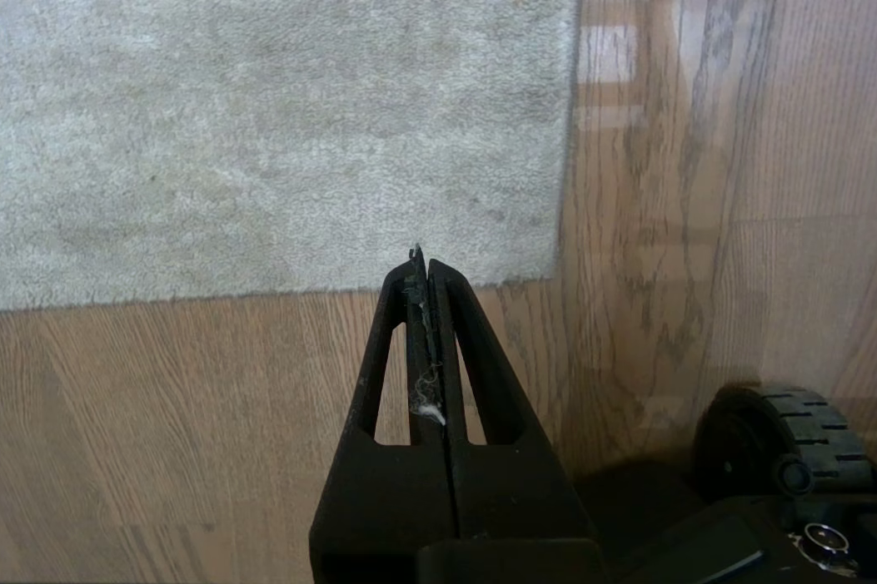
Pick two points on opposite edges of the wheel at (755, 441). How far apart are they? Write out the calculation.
True size ≈ 13.5 cm
Opposite edges: (694, 445), (856, 435)
Apparent size = √((856 − 694)² + (445 − 435)²) = 162 px
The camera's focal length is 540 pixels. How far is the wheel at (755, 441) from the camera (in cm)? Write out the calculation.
Depth = focal length × true size ÷ apparent size = 540 × 13.5 ÷ 162 = 45.0 cm
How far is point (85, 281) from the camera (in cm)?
49.0
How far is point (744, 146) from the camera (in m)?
0.428
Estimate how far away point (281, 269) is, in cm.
47.5
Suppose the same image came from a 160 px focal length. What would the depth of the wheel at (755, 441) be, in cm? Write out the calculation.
Depth = focal length × true size ÷ apparent size = 160 × 13.5 ÷ 162 = 13.3 cm
